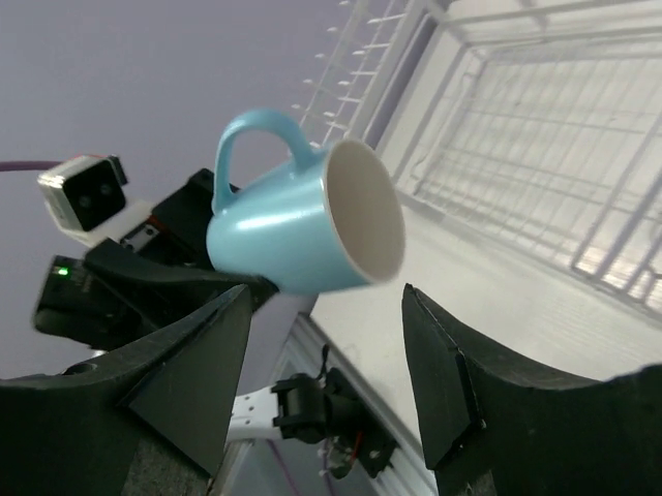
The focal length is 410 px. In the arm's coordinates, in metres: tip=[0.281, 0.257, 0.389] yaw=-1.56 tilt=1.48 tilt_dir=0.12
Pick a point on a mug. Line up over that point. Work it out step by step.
Mug: at (301, 221)
Spot straight below the gripper: right of the image
Gap right in the image: about -0.026 m
Gap up in the image: about 0.049 m
Image right, in the arm's axes = (cos(yaw), sin(yaw)) = (cos(-1.56), sin(-1.56)) = (0.011, -1.000)
Image up, in the arm's axes = (-sin(yaw), cos(yaw)) = (1.000, 0.011)
Move = gap right * image right + gap up * image up = -0.026 * (0.011, -1.000) + 0.049 * (1.000, 0.011) = (0.049, 0.027) m
Target = tip + move = (0.281, 0.257) + (0.049, 0.027) = (0.330, 0.284) m
Distance to move = sqrt(0.049^2 + 0.027^2) = 0.056 m
Lined up already (within 0.02 m)? 0.056 >= 0.02, so no
